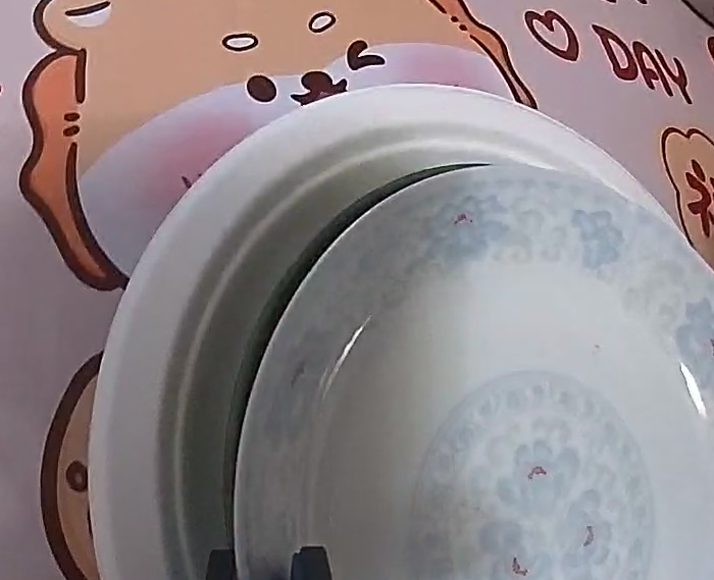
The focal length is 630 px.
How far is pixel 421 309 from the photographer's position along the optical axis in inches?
6.12

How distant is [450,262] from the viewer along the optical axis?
6.26 inches

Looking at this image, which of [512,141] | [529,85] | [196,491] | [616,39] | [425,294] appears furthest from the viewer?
[616,39]

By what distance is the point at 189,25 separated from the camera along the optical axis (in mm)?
184

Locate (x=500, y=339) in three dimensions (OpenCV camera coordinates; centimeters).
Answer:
(3.8, 1.2, 16.2)

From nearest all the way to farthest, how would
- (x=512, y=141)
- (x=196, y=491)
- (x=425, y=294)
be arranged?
(x=196, y=491) < (x=425, y=294) < (x=512, y=141)

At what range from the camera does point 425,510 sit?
142mm

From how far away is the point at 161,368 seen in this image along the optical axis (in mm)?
127

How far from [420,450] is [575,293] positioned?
0.218 feet

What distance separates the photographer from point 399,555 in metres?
0.136

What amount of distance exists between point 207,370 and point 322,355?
25 millimetres

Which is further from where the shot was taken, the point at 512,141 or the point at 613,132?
the point at 613,132

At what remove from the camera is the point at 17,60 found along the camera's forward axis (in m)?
0.159

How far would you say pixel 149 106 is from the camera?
0.554 ft

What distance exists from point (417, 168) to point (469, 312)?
45 millimetres

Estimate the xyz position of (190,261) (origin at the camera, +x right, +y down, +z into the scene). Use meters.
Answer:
(-0.037, -0.007, 0.137)

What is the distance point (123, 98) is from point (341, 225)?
0.240ft

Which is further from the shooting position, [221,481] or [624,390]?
[624,390]

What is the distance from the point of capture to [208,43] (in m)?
0.184

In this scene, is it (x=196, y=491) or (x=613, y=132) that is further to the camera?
(x=613, y=132)

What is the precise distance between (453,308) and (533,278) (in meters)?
0.027

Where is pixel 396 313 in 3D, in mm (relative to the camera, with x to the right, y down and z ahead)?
(9, 6, 152)

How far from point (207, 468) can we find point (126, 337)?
0.109ft
